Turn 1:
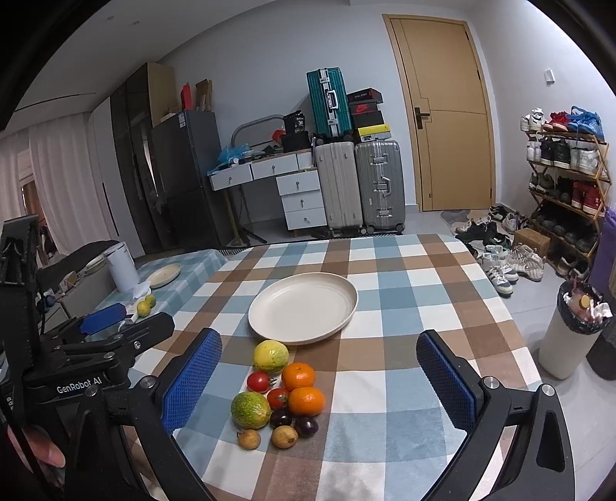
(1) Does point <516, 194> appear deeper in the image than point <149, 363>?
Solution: Yes.
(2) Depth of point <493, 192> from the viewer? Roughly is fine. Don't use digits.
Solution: One hundred ninety-seven centimetres.
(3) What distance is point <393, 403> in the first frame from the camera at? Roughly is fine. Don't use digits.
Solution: Twenty-four centimetres.
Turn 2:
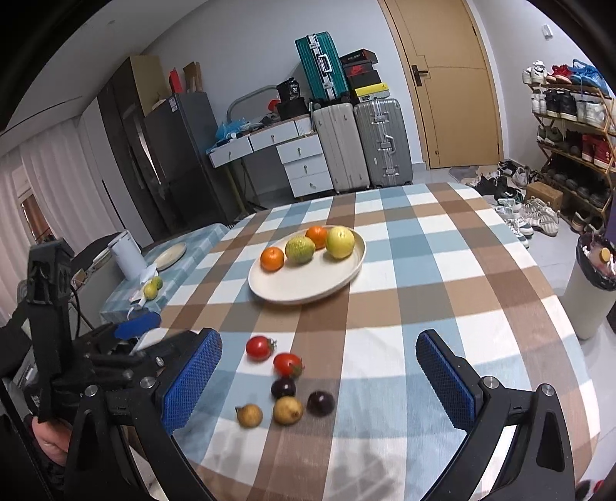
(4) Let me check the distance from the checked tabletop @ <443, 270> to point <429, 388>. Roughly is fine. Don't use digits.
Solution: Eighteen centimetres.
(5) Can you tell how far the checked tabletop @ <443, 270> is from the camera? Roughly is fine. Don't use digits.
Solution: Thirty centimetres.
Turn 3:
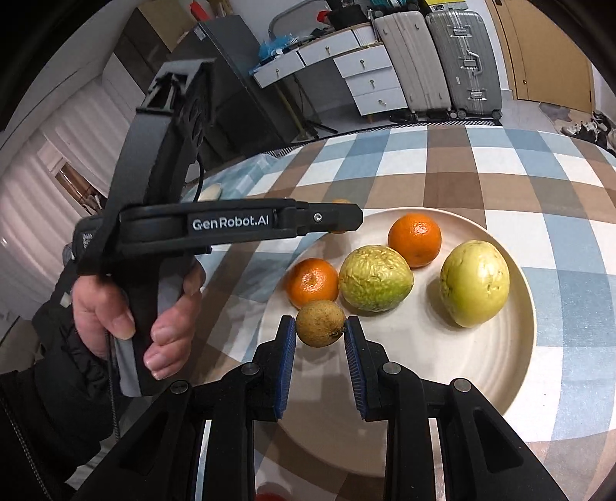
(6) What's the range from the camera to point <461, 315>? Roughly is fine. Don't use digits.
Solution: Twelve centimetres.
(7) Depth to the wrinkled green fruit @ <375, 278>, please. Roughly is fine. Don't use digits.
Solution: Fourteen centimetres.
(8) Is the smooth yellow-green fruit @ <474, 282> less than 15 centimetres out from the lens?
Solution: Yes.
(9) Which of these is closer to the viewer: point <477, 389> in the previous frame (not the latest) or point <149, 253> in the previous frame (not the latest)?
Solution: Point <477, 389> in the previous frame (not the latest).
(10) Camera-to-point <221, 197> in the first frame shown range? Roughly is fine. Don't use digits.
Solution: Two hundred fourteen centimetres.
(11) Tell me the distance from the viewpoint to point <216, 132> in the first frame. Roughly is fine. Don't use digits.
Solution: Two hundred five centimetres.
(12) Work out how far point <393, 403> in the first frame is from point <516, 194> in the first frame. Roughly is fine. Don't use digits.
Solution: Two hundred forty-six centimetres.
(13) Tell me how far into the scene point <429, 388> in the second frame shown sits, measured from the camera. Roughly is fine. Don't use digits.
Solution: Eighteen centimetres.
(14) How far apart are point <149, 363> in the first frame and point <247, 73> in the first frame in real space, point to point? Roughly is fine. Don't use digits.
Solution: Two hundred sixty-four centimetres.
